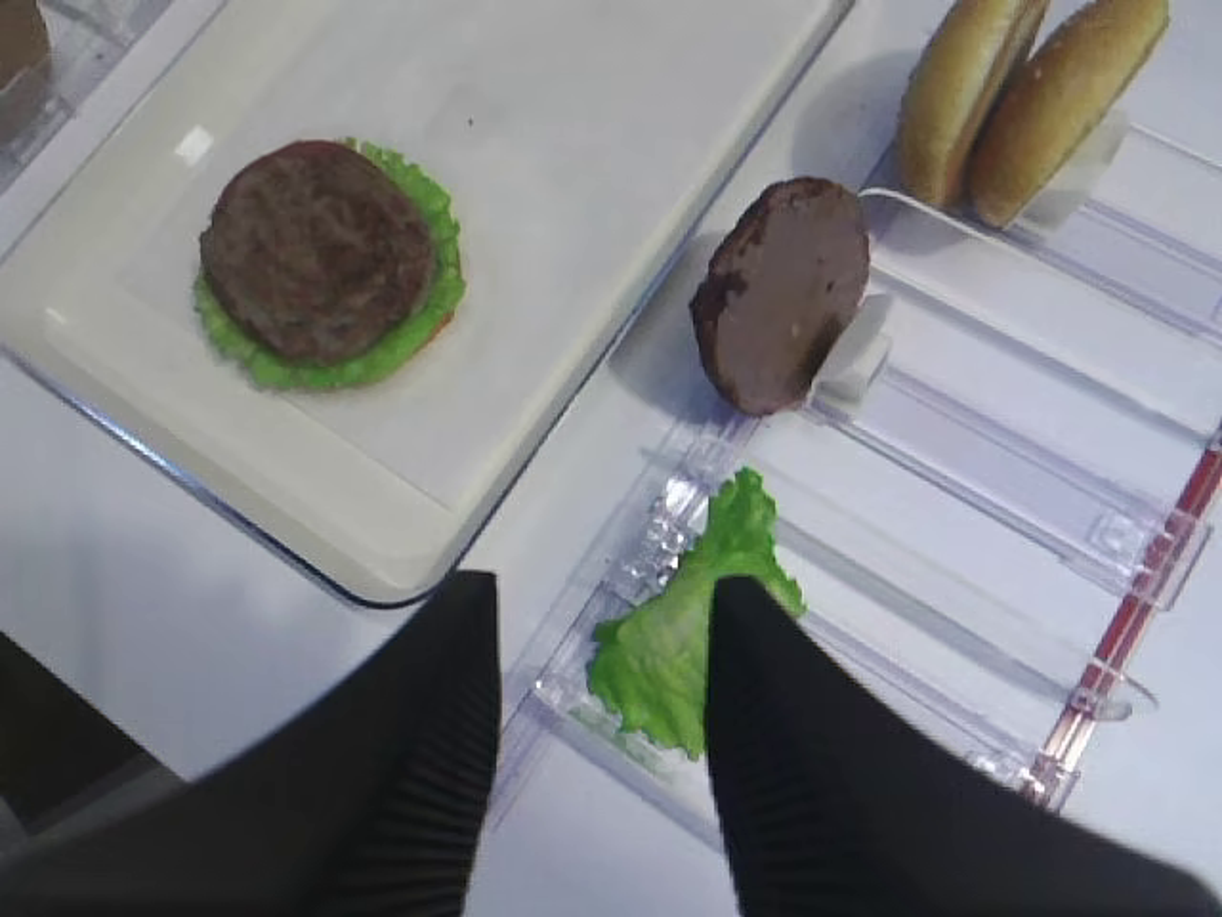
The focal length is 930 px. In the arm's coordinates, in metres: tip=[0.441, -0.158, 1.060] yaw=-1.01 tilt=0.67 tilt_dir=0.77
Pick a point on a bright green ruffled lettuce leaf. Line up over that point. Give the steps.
Bright green ruffled lettuce leaf: at (682, 618)
Going straight down, the gripper lands at: (712, 670)
Error right in the image ≈ -0.006 m
Error up in the image ≈ 0.015 m
Image right, in the arm's axes = (cos(yaw), sin(yaw)) = (cos(-1.01), sin(-1.01)) = (0.532, -0.847)
Image up, in the arm's axes = (-sin(yaw), cos(yaw)) = (0.847, 0.532)
Move = error right × image right + error up × image up = -0.006 × (0.532, -0.847) + 0.015 × (0.847, 0.532) = (0.010, 0.013) m
Goal = tip + move = (0.441, -0.158) + (0.010, 0.013) = (0.451, -0.145) m
Length of the move = √(0.010² + 0.013²) = 0.016 m
Lined up to begin with (within 0.02 m)? 0.016 < 0.02, so yes
